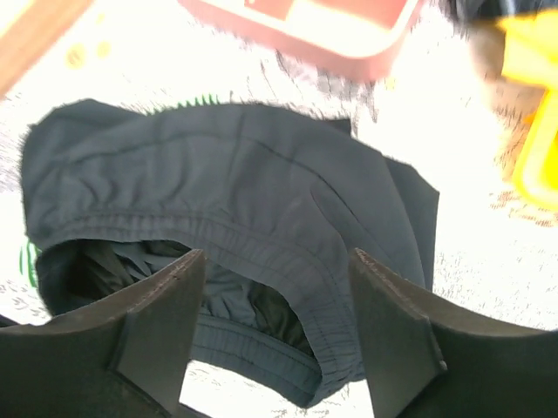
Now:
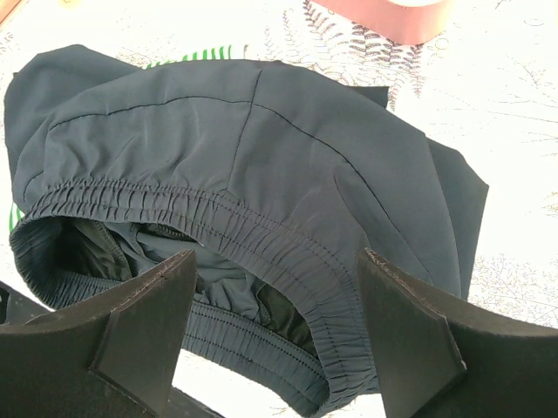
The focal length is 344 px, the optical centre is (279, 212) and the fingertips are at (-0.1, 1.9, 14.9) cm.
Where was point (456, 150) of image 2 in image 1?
[409, 164]
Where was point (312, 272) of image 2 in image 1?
[298, 270]
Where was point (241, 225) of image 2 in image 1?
[236, 239]
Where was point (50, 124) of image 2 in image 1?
[64, 165]
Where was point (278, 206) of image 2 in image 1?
[266, 220]
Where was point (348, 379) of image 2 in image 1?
[337, 363]
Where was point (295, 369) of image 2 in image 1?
[291, 367]
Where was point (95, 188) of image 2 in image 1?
[108, 215]
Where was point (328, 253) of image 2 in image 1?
[310, 254]
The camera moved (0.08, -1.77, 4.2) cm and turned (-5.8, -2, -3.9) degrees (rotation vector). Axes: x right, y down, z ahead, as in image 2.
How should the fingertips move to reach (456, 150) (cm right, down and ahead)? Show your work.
In image 1: (409, 164)
Lens distortion: small
With the camera's turn undone = (409, 164) rotated by (5.8, 2, 3.9) degrees = (430, 137)
Shift in x = 430 − 456 = -26 px
Pixels from centre = 430 − 279 = 151 px
Depth = (focal length × move right − pixels from centre × move ahead) ÷ shift = (344 × 0.08 − 151 × 4.2) ÷ (-26) = (27.52 − 634.2) ÷ (-26) = -606.68 ÷ (-26) = 23.3 cm
Right of the camera ≈ 12.1 cm
Down from the camera ≈ -4.3 cm
Offset = (right, down, depth) − fingertips = (12.1, -4.3, 23.3) − (-0.1, 1.9, 14.9) = (12.2, -6.2, 8.4) cm
Would the fingertips close on that exact spot? no
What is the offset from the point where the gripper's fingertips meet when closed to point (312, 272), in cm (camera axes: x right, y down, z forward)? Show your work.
In image 1: (298, 270)
Lens distortion: small
With the camera's turn undone = (298, 270) rotated by (5.8, 2, 3.9) degrees = (307, 236)
Shift in y = 236 − 272 = -36 px
Pixels from centre = 236 − 212 = 24 px
Depth = (focal length × move down − pixels from centre × move ahead) ÷ shift = (344 × (-1.77) − 24 × 4.2) ÷ (-36) = (-608.88 − 100.8) ÷ (-36) = -709.68 ÷ (-36) = 19.7 cm
Right of the camera = (x − centre x) × depth ÷ focal length = (312 − 279) × 19.7 ÷ 344 = 1.9 cm
Down from the camera = (y − centre y) × depth ÷ focal length = (272 − 212) × 19.7 ÷ 344 = 3.4 cm
Offset = (right, down, depth) − fingertips = (1.9, 3.4, 19.7) − (-0.1, 1.9, 14.9) = (2.0, 1.5, 4.8) cm
Would the fingertips close on that exact spot? no
